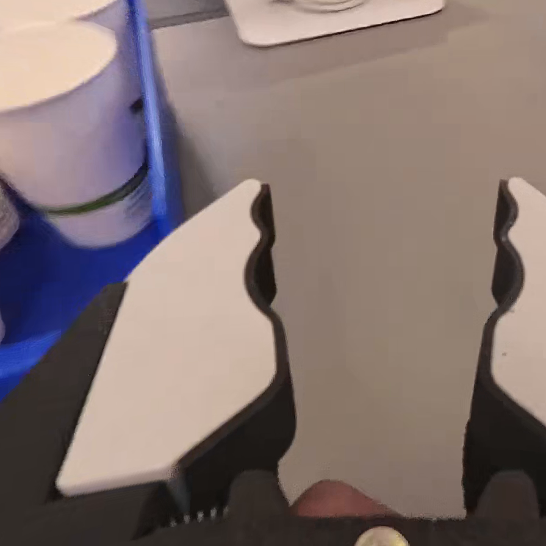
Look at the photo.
### Looking at this photo, what's the depth of the grey table at column 438, row 127 (inches)? Just the number.
14

### What's the depth to the spot at column 118, row 36 (inches)? Just the number.
13

### Give the depth of the spot at column 44, row 316 relative to the camera. (in inches) Just the number.
12

### distance camera the spot at column 105, row 130
(in inches) Just the number.
11

